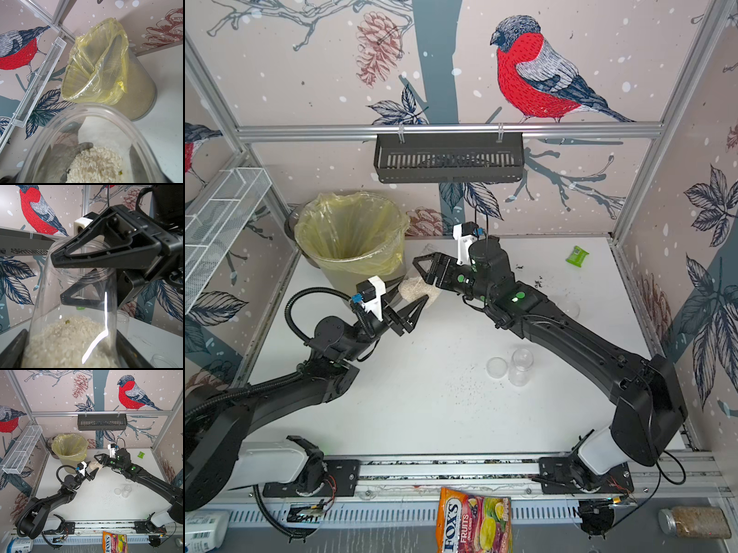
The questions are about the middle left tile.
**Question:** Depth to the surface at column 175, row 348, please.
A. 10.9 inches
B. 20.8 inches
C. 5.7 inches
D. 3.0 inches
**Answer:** B

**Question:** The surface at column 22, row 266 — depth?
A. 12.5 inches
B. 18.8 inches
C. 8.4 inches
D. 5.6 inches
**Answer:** B

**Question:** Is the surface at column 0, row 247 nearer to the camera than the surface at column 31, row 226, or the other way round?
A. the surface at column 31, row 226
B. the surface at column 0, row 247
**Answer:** B

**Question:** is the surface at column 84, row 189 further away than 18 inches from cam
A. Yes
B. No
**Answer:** A

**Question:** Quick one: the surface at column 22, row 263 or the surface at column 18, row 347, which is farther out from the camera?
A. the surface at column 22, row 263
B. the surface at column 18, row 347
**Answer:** A

